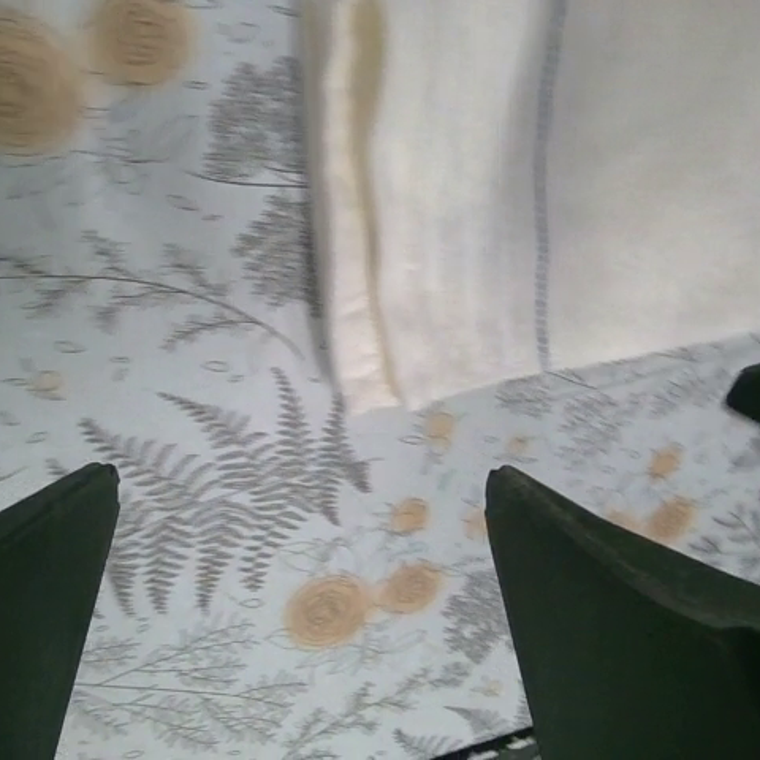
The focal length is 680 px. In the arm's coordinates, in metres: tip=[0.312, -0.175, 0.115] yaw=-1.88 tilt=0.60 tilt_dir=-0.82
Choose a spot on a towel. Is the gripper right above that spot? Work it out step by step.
Towel: at (600, 165)
Where the gripper would land: (209, 339)
Gap right in the image ≈ 0.158 m
Gap up in the image ≈ 0.059 m
Image right, in the arm's axes = (cos(yaw), sin(yaw)) = (cos(-1.88), sin(-1.88)) = (-0.304, -0.953)
Image up, in the arm's axes = (-sin(yaw), cos(yaw)) = (0.953, -0.304)
Move = gap right × image right + gap up × image up = 0.158 × (-0.304, -0.953) + 0.059 × (0.953, -0.304) = (0.008, -0.169) m
New position = tip + move = (0.312, -0.175) + (0.008, -0.169) = (0.320, -0.344) m
Distance to move = √(0.008² + (-0.169)²) = 0.169 m
Lined up (within 0.02 m)? 0.169 ≥ 0.02, so no
